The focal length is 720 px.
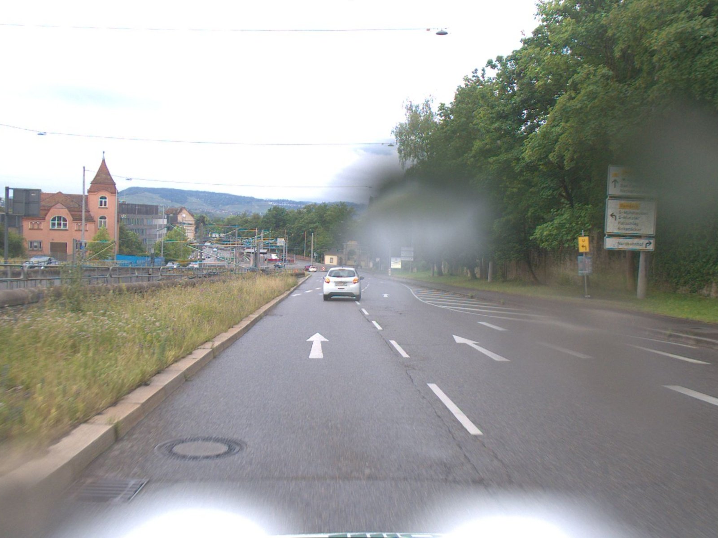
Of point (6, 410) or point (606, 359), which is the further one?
point (606, 359)

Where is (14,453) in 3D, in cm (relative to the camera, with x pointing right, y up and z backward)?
(-235, -120, -491)

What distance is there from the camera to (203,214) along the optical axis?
236 ft

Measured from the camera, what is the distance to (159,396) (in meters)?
7.68

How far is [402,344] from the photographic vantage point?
1428 centimetres

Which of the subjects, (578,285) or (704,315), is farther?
(578,285)

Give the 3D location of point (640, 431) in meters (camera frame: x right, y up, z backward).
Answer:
(2.66, -1.46, -6.89)

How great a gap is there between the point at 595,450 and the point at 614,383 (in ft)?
13.1

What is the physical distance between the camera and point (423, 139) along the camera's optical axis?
205 ft

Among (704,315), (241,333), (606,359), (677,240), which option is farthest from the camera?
(677,240)

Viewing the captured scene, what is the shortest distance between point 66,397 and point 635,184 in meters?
27.0

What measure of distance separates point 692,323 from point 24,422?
1751cm

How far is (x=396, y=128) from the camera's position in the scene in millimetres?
68307

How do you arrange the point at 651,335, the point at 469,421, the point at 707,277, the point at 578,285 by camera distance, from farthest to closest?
the point at 578,285 > the point at 707,277 > the point at 651,335 > the point at 469,421

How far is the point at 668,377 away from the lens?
411 inches

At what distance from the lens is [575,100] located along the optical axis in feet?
92.0

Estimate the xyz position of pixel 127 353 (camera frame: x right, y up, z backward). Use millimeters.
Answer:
(-2844, -992, -8873)

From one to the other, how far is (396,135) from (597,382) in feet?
195

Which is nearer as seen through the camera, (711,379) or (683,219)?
(711,379)

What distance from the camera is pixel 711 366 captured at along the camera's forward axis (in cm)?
1176

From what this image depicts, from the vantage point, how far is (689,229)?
30.1 meters

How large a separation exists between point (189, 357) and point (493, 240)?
40668 mm

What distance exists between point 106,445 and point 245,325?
11.0m
